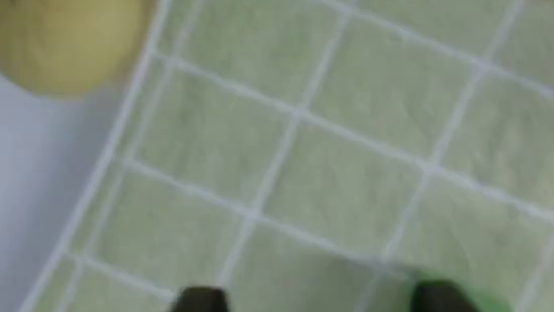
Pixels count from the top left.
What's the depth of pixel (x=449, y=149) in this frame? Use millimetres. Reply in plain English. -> Relative to the camera, pixel (x=449, y=149) sits at a depth of 290 millimetres.
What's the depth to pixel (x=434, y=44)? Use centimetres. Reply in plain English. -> From where the picture was taken, pixel (x=434, y=44) is about 28.3 centimetres away.
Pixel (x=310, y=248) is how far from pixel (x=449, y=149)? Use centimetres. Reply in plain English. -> In the real scene, pixel (x=449, y=149) and pixel (x=310, y=248) are separated by 5.6 centimetres, point to point.
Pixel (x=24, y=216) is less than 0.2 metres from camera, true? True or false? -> false
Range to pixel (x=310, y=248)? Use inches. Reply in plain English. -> The estimated depth of pixel (x=310, y=248) from the camera is 11.9 inches.
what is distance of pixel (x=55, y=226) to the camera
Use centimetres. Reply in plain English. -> Along the camera's viewing axis, pixel (x=55, y=226) is 30.8 centimetres out.
